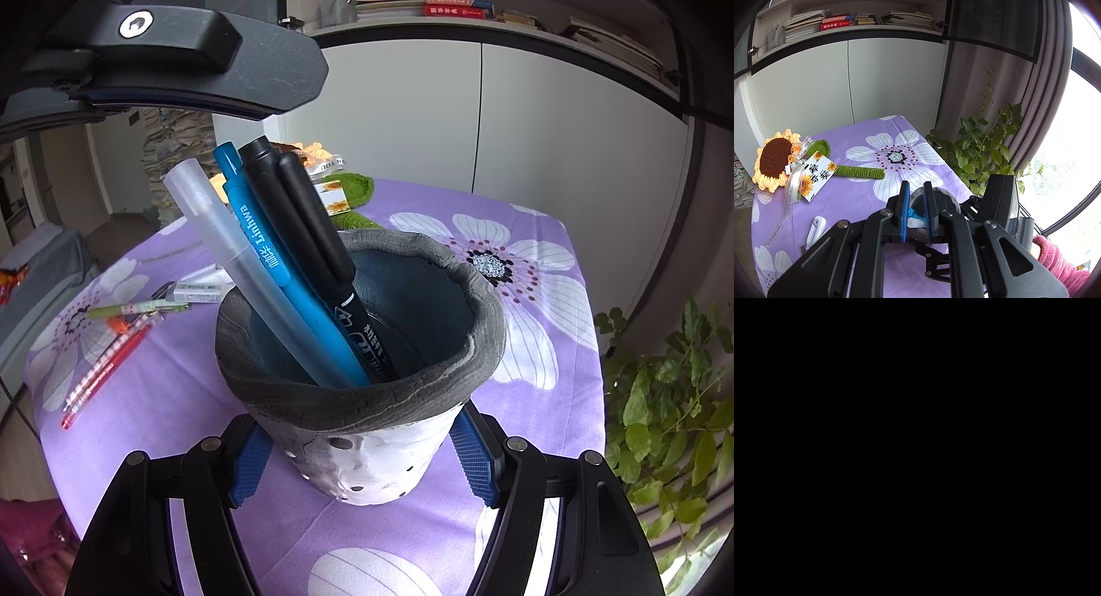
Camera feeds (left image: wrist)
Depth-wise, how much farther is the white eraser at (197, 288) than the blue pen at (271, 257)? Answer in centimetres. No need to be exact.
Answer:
The white eraser at (197, 288) is farther by 15 cm.
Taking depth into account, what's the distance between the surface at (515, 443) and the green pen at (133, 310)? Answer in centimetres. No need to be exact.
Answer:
Best guess: 29 cm.
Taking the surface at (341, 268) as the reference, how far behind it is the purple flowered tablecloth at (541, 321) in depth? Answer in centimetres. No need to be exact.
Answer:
Just about 12 cm.
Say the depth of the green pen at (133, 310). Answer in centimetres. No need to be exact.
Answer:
The green pen at (133, 310) sits about 19 cm away.
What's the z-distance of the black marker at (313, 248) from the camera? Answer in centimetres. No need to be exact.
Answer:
Depth: 7 cm.
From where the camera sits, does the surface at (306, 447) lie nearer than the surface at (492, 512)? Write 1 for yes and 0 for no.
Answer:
1
